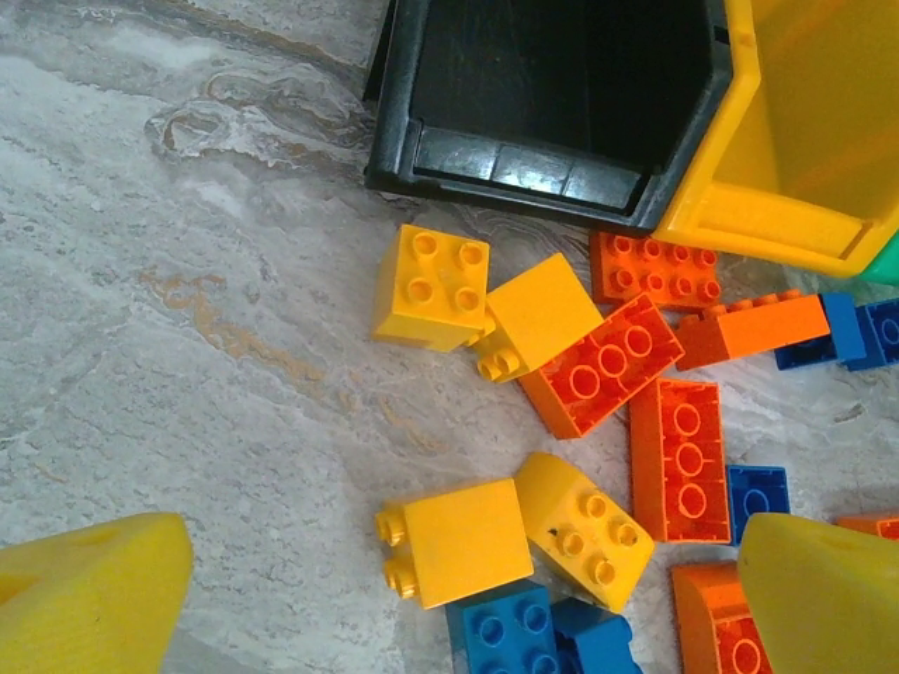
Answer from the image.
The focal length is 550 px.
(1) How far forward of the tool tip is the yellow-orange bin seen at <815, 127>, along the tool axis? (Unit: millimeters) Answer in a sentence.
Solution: Along where the gripper points, the separation between its tips and the yellow-orange bin seen at <815, 127> is 238 mm.
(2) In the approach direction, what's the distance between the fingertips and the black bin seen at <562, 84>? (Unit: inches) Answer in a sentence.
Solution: Along where the gripper points, the separation between its tips and the black bin seen at <562, 84> is 8.9 in.
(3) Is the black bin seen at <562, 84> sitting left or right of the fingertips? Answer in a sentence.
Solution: The side of the gripper that the black bin seen at <562, 84> is on is the right.
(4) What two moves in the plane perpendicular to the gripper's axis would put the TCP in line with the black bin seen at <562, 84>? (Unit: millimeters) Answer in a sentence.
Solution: Aligning the claw with the black bin seen at <562, 84> in the end effector's frame takes 48 mm to the right and 68 mm up.
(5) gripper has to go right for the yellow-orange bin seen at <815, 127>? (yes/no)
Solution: Yes.
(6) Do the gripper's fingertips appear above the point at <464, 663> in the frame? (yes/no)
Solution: Yes.
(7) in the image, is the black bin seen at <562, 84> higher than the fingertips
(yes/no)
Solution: Yes.
